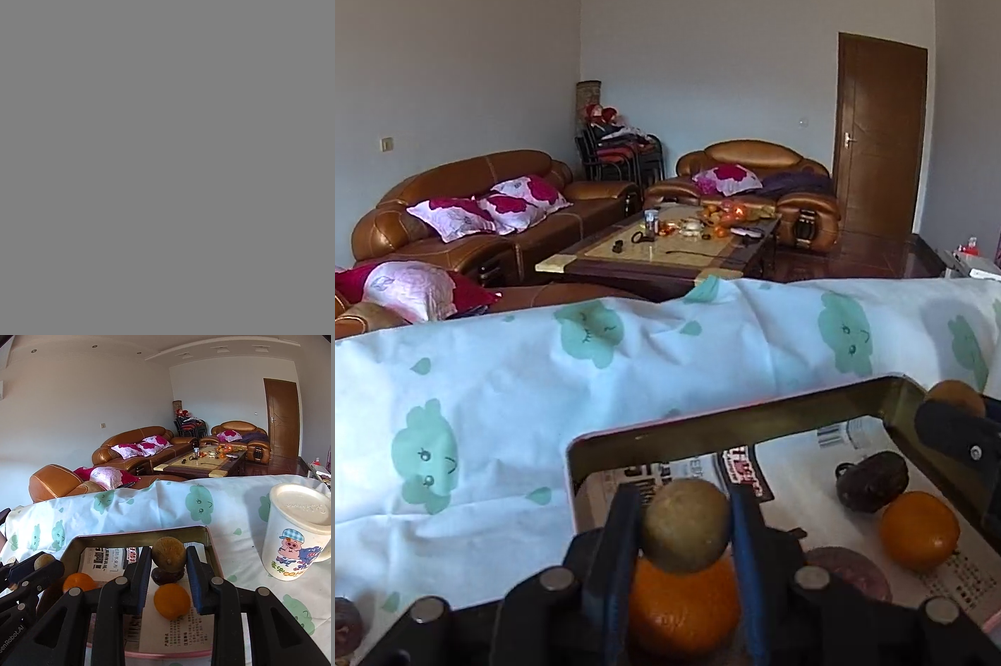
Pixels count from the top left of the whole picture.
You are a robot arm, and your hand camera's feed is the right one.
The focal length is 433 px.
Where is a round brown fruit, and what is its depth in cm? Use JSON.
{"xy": [685, 525], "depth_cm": 10.2}
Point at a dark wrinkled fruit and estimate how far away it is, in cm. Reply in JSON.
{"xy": [872, 482], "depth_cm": 19.0}
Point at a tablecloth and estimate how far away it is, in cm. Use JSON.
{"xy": [429, 400], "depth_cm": 22.2}
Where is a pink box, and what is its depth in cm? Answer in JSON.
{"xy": [739, 414], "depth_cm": 21.6}
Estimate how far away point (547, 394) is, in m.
0.240
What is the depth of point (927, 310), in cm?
31.0
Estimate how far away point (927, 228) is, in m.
3.604
